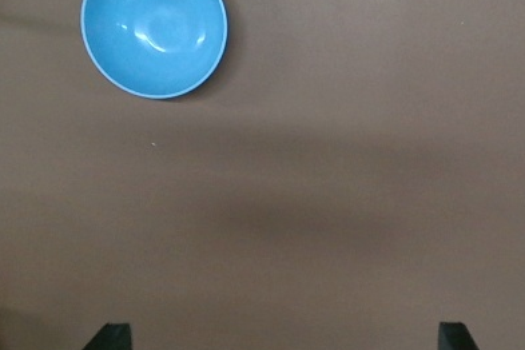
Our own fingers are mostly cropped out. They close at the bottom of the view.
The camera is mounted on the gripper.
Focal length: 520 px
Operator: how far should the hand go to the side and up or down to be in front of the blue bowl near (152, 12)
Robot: 155 millimetres left, then 155 millimetres up
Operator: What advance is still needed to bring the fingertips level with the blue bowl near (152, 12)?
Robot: 359 millimetres
